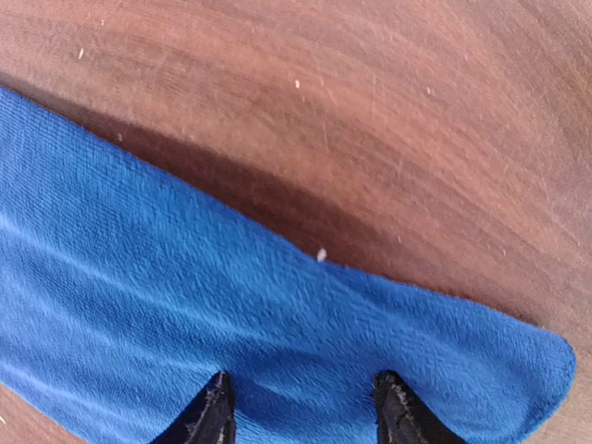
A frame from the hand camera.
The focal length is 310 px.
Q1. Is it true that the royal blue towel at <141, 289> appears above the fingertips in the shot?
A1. Yes.

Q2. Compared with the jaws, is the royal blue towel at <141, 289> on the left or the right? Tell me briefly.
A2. Should be left.

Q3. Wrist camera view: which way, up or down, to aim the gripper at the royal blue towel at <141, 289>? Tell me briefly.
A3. The answer is up.

